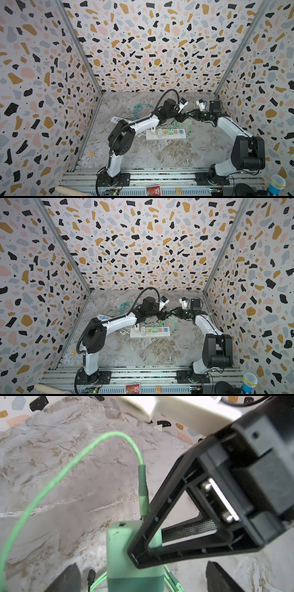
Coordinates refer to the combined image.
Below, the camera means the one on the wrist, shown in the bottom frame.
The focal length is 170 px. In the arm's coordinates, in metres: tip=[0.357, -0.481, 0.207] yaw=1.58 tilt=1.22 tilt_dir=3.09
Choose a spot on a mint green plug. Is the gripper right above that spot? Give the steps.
Mint green plug: pixel (130, 561)
Where the gripper would land: (137, 586)
Error right in the image ≈ -0.006 m
Error up in the image ≈ 0.012 m
Image right, in the arm's axes = (cos(yaw), sin(yaw)) = (cos(1.58), sin(1.58)) = (-0.009, 1.000)
Image up, in the arm's axes = (-sin(yaw), cos(yaw)) = (-1.000, -0.009)
Move = error right · image right + error up · image up = -0.006 · (-0.009, 1.000) + 0.012 · (-1.000, -0.009) = (-0.012, -0.006) m
New position = tip + move = (0.357, -0.481) + (-0.012, -0.006) = (0.345, -0.487) m
Distance to move = √((-0.012)² + (-0.006)²) = 0.013 m
Lined up (within 0.02 m)? 0.013 < 0.02, so yes
